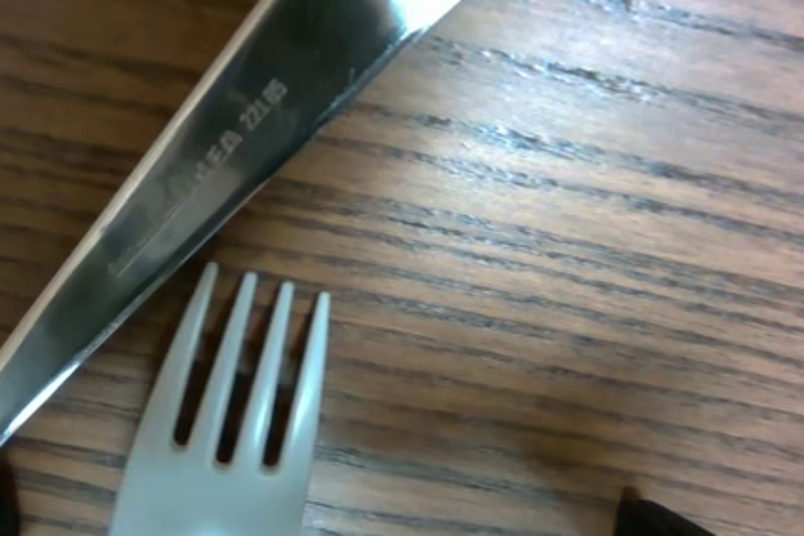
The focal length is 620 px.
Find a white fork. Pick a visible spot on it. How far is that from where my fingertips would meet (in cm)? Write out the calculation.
Where the fingertips would meet: pixel (311, 520), depth ≈ 9.5 cm
White fork: pixel (208, 516), depth ≈ 8.8 cm
Ahead = object depth - fingertip depth = 8.8 - 9.5 = -0.7 cm
Right of the fingertips ≈ -1.5 cm
Down from the fingertips ≈ -0.3 cm
Total distance = √(ahead² + right² + down²) = √((-0.7)² + (-1.5)² + (-0.3)²) = 1.7 cm
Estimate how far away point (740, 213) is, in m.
0.080
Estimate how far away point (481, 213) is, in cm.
8.0
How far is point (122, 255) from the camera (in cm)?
8.3
